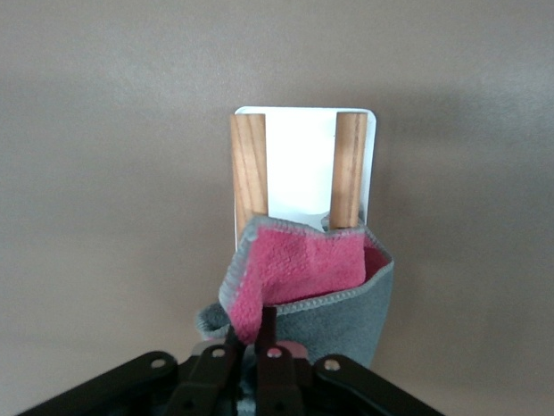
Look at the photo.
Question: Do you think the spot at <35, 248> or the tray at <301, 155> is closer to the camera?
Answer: The tray at <301, 155>

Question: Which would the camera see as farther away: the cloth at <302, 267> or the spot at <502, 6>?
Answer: The spot at <502, 6>

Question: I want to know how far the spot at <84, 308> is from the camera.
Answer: 13.1 inches

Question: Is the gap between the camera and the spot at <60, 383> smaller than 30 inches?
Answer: Yes

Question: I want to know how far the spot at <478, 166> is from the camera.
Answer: 10.2 inches

